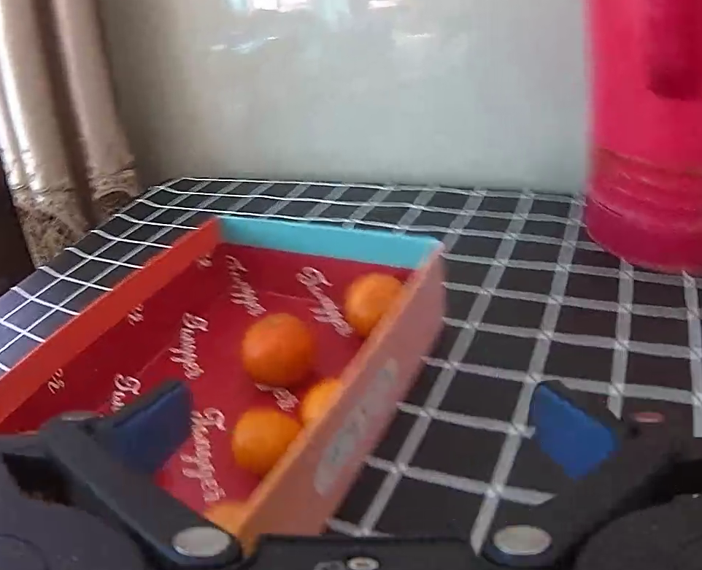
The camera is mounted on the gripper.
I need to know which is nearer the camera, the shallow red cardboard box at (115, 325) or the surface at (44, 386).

The surface at (44, 386)

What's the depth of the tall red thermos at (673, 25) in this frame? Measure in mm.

Roughly 239 millimetres

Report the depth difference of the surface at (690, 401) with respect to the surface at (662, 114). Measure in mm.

Roughly -55 millimetres

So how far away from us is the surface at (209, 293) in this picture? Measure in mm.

Roughly 372 millimetres

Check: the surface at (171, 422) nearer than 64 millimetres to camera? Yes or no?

No

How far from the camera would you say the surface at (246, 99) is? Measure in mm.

Roughly 594 millimetres

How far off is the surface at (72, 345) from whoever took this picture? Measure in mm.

Roughly 274 millimetres

